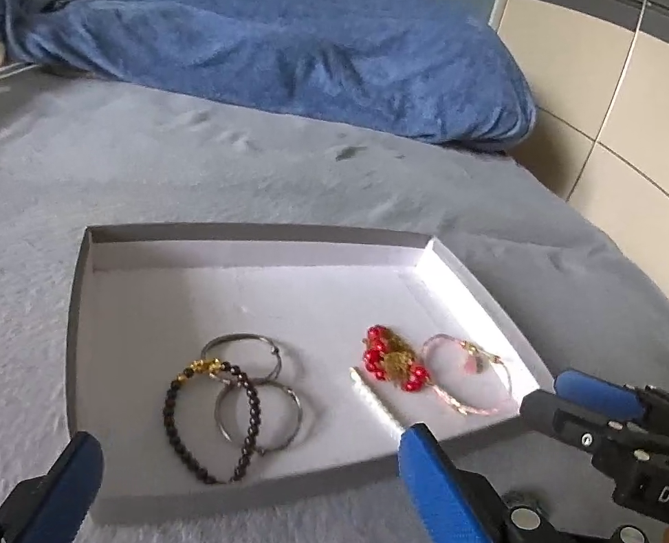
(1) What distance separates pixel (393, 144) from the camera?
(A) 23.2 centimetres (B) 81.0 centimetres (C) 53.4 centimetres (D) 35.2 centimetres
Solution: (B)
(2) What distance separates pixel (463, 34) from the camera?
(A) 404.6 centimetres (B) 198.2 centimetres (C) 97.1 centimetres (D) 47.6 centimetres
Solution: (C)
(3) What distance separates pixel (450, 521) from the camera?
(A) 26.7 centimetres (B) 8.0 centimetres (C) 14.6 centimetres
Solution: (B)
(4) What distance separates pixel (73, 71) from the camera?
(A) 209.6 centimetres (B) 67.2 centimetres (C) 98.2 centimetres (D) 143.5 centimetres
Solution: (B)
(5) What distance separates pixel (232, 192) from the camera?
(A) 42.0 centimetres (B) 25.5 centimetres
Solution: (A)
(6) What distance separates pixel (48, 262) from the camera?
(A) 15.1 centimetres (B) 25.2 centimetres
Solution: (B)
